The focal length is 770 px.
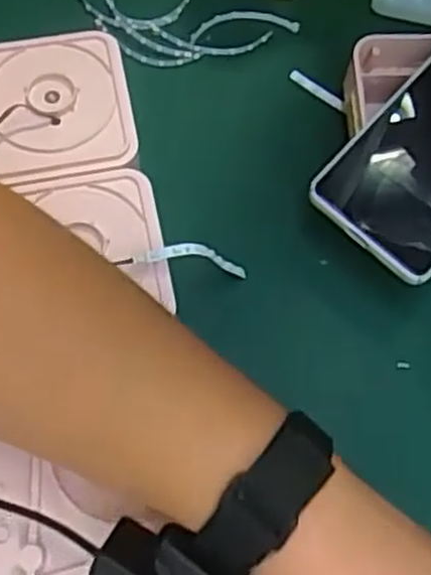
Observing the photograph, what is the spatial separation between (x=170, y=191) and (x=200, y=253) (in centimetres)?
12.5

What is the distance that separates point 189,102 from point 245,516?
296 mm

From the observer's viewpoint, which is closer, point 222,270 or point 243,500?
point 243,500

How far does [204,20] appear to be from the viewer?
0.502 m

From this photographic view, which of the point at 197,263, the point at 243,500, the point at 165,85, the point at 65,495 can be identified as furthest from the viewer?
the point at 165,85

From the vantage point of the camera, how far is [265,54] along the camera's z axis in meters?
0.499

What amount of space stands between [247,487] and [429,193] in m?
0.256

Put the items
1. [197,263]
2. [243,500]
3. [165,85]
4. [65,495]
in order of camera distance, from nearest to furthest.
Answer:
[243,500], [65,495], [197,263], [165,85]

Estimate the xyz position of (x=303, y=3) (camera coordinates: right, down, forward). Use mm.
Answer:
(61, -197, 514)

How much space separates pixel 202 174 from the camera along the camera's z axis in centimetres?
51.3

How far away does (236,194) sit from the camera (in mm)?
515

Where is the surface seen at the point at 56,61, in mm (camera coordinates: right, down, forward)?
(-95, -135, 446)

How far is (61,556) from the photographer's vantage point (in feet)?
1.165

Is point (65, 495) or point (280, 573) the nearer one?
point (280, 573)

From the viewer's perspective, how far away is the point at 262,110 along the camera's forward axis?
0.500 meters

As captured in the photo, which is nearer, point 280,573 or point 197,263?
point 280,573

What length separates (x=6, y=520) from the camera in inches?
14.13

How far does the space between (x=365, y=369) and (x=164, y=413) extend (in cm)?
20.6

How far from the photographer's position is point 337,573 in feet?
0.932

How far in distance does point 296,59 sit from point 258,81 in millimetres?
30

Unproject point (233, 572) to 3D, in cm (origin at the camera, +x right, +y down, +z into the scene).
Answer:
(0.6, 9.9, 29.1)

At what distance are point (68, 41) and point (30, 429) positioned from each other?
24.0 cm

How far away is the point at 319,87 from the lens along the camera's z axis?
48.8 cm
